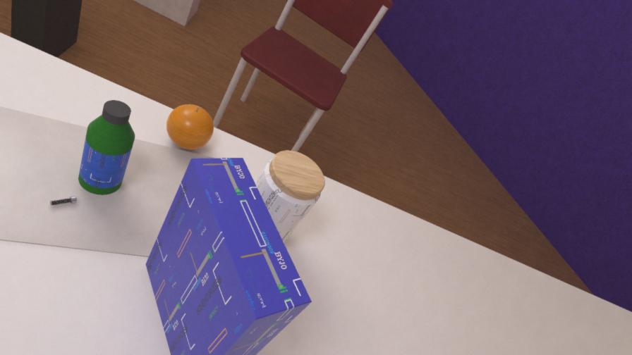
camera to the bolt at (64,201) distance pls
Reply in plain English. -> Along the camera's viewing axis, the bolt at (64,201) is 50.4 centimetres out.
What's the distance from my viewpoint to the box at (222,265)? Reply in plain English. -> From the viewpoint of this photo, the box at (222,265) is 34.5 centimetres away.
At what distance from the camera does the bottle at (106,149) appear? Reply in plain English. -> Measured from the camera, the bottle at (106,149) is 48.5 centimetres away.
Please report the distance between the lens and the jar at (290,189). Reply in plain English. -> From where the picture was taken, the jar at (290,189) is about 52.1 centimetres away.
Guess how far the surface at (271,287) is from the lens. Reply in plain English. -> The surface at (271,287) lies at roughly 33.2 centimetres from the camera.
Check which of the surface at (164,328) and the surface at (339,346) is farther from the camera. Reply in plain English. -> Measured from the camera, the farther of the surface at (164,328) and the surface at (339,346) is the surface at (339,346).
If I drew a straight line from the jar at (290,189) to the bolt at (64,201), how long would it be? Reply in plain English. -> The jar at (290,189) and the bolt at (64,201) sit about 28.8 centimetres from each other.
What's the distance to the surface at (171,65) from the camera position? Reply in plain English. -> The distance from the camera to the surface at (171,65) comes out to 207.7 centimetres.
